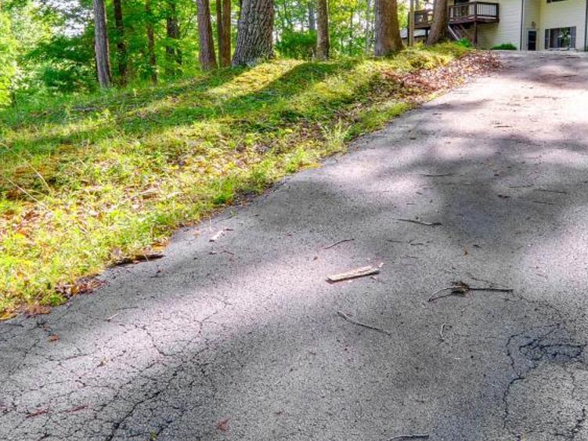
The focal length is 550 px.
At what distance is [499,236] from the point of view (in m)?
3.92

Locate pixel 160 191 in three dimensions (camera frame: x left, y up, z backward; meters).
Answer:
(1.12, 0.31, -4.65)

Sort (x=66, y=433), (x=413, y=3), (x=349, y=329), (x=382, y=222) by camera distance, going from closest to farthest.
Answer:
(x=66, y=433), (x=349, y=329), (x=382, y=222), (x=413, y=3)

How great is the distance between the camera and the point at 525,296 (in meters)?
3.23

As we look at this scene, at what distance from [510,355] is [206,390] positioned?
1420 millimetres

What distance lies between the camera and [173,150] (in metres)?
5.36

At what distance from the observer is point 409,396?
250 centimetres

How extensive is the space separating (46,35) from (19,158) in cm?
1775

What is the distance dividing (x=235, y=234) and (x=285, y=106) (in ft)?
10.7

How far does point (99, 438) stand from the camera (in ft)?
7.55

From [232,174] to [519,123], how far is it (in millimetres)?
4042

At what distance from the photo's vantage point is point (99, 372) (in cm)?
266

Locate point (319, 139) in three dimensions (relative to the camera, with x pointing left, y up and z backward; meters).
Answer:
(-0.30, 1.00, -6.15)

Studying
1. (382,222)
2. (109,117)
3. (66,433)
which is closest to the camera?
(66,433)

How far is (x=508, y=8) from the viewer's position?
2588 centimetres

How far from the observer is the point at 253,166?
17.1ft

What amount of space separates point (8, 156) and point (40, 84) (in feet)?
71.1

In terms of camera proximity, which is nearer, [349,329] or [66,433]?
[66,433]

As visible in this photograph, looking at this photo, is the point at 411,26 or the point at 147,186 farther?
the point at 411,26

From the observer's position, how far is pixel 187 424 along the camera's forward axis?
2.36m

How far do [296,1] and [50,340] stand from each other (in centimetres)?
3727

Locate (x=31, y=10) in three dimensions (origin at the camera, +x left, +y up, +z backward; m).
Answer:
(9.05, 7.37, -17.89)

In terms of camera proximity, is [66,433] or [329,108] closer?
[66,433]
